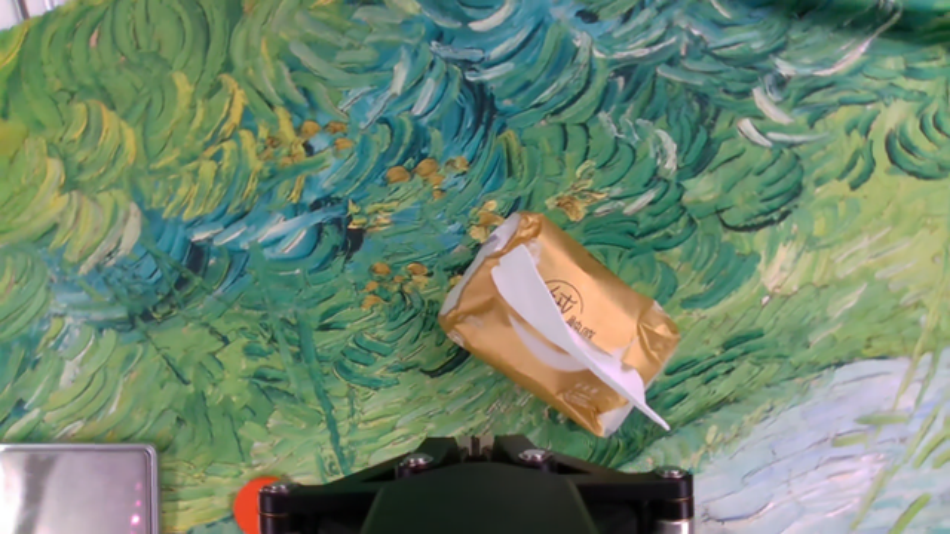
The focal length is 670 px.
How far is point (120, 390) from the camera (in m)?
0.451
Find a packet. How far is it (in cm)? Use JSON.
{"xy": [542, 312], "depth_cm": 36.0}
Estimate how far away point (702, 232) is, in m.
0.468
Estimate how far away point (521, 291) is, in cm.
37.3
